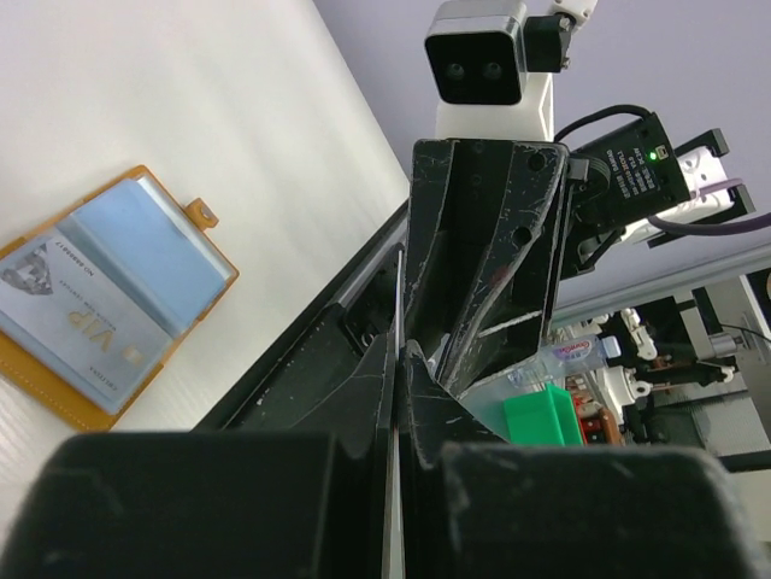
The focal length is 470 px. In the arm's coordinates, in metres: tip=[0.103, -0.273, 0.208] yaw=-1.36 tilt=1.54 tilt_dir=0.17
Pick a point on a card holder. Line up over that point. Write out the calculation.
Card holder: pixel (105, 288)
Where the gripper would land: (87, 460)
Offset right in the image: about -0.030 m (measured in the arm's xy plane; from this camera angle, the point appears right of the landing spot)
Offset up in the image: about 0.089 m
Image right, in the arm's axes = (cos(yaw), sin(yaw)) = (cos(-1.36), sin(-1.36)) = (0.209, -0.978)
Image up, in the arm's axes = (-sin(yaw), cos(yaw)) = (0.978, 0.209)
Move = offset right * image right + offset up * image up = -0.030 * (0.209, -0.978) + 0.089 * (0.978, 0.209) = (0.081, 0.048) m
Goal = tip + move = (0.103, -0.273) + (0.081, 0.048) = (0.184, -0.225) m
Distance to move = sqrt(0.081^2 + 0.048^2) = 0.094 m
Lined up to begin with (within 0.02 m)? 0.094 >= 0.02, so no
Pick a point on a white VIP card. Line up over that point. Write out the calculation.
White VIP card: pixel (63, 308)
Where the gripper would land: (87, 460)
Offset right in the image: about -0.045 m
Offset up in the image: about 0.067 m
Image right, in the arm's axes = (cos(yaw), sin(yaw)) = (cos(-1.36), sin(-1.36)) = (0.209, -0.978)
Image up, in the arm's axes = (-sin(yaw), cos(yaw)) = (0.978, 0.209)
Move = offset right * image right + offset up * image up = -0.045 * (0.209, -0.978) + 0.067 * (0.978, 0.209) = (0.056, 0.058) m
Goal = tip + move = (0.103, -0.273) + (0.056, 0.058) = (0.159, -0.215) m
Distance to move = sqrt(0.056^2 + 0.058^2) = 0.081 m
Lined up to begin with (within 0.02 m)? 0.081 >= 0.02, so no
